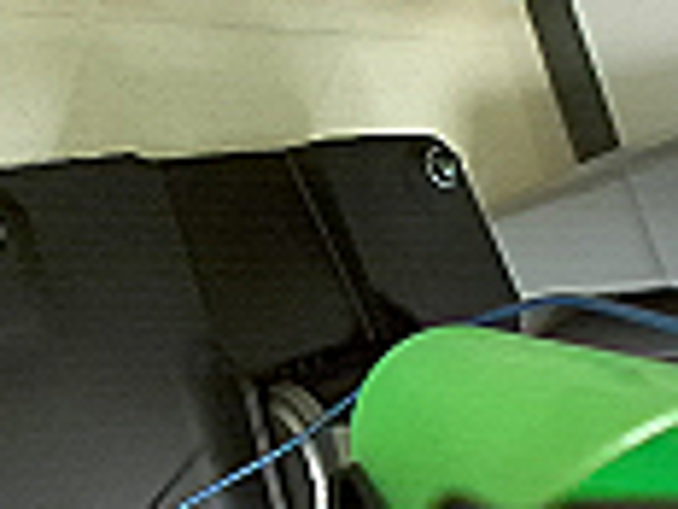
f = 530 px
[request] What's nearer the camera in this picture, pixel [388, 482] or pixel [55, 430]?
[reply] Pixel [388, 482]
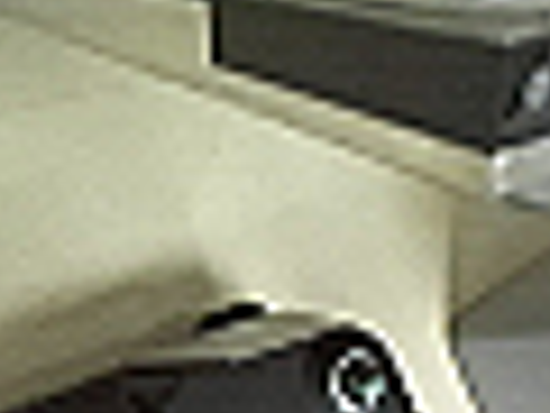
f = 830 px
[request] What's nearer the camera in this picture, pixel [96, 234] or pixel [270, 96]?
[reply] Pixel [270, 96]
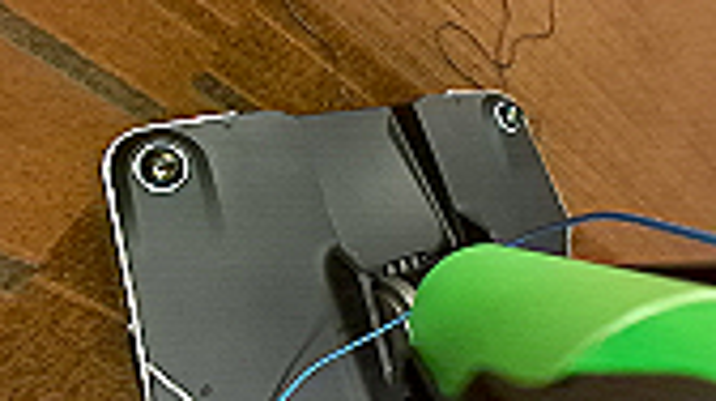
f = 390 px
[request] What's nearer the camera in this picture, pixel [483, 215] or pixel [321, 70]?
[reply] Pixel [483, 215]
